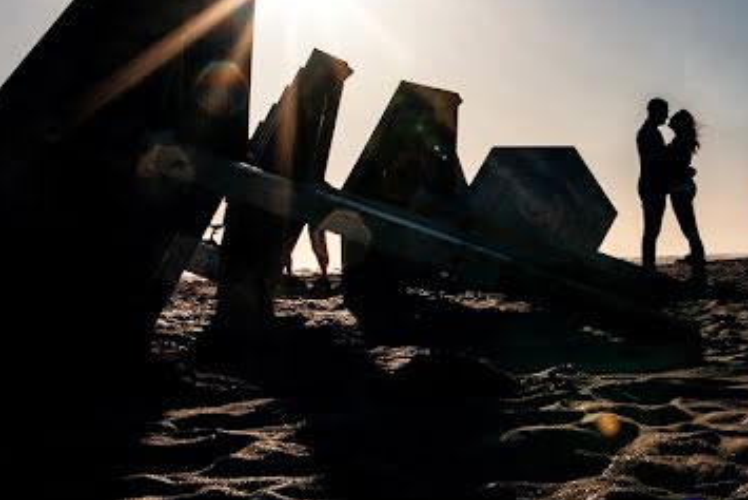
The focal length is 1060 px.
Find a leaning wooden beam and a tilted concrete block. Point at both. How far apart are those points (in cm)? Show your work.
Leaning wooden beam: pixel (426, 241), depth ≈ 487.4 cm
Tilted concrete block: pixel (110, 136), depth ≈ 453.3 cm
Difference in the image plane ≈ 142.4 cm
Depth difference = 487.4 − 453.3 = 34.1 cm
Total distance = √(difference in the image plane² + depth difference²) = √(142.4² + 34.1²) = 146.4 cm
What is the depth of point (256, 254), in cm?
644.7
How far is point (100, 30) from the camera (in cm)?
454.5
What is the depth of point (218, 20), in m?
4.83
